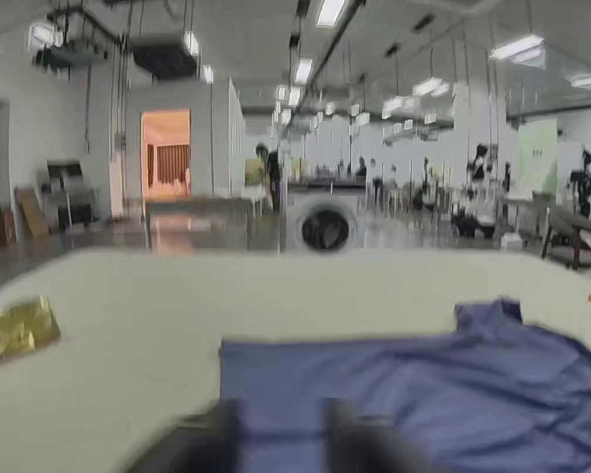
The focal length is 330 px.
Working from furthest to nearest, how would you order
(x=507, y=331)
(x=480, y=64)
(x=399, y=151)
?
1. (x=399, y=151)
2. (x=480, y=64)
3. (x=507, y=331)

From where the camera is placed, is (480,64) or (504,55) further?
(480,64)

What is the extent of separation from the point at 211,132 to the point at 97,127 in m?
2.481

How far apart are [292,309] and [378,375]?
0.970 ft

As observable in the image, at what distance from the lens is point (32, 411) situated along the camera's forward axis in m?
0.304

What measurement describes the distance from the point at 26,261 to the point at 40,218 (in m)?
1.995

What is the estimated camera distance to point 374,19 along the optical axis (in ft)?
24.806

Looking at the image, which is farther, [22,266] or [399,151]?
[399,151]

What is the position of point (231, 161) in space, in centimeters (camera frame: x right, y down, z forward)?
(-143.7, -171.4, 730.4)

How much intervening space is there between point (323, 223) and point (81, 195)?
5543mm

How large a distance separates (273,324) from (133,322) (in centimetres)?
29.1

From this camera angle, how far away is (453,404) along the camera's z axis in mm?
388

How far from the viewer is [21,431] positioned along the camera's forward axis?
0.265 metres

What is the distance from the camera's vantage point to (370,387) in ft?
1.419

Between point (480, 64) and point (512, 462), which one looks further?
point (480, 64)

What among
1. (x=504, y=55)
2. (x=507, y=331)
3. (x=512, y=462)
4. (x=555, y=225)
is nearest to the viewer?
(x=512, y=462)

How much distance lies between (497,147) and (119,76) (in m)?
8.609

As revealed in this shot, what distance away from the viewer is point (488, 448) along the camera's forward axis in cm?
29.6

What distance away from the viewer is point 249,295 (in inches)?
31.82

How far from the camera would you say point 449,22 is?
703.2cm

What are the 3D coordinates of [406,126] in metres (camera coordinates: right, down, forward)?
(3.106, -3.079, 8.646)

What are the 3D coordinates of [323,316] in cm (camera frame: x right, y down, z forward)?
(6.1, 17.1, 69.1)

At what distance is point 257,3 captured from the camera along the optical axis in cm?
687.9
